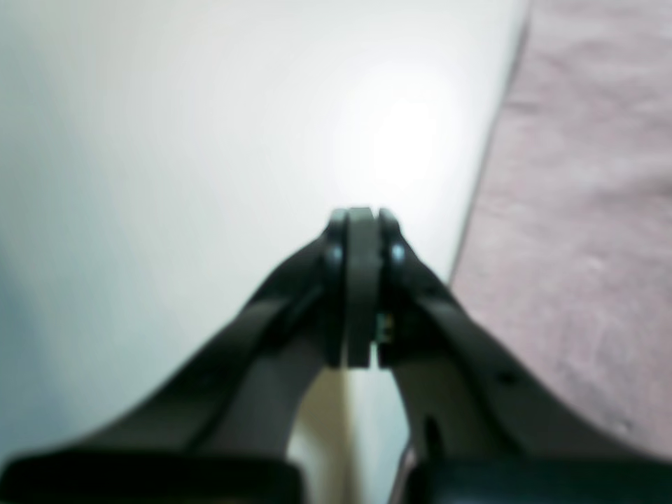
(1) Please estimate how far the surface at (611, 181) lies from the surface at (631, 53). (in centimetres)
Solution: About 6.8 cm
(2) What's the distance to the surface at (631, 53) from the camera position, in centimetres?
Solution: About 17.4 cm
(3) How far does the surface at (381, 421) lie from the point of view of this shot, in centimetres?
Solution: About 14.6 cm
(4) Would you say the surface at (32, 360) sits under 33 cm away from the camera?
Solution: Yes
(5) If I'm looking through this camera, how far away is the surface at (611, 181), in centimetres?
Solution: About 16.1 cm
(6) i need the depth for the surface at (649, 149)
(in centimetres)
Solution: About 16.4 cm
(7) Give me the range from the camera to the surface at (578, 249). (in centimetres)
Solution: About 15.8 cm
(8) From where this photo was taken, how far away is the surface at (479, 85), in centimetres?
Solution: About 17.2 cm
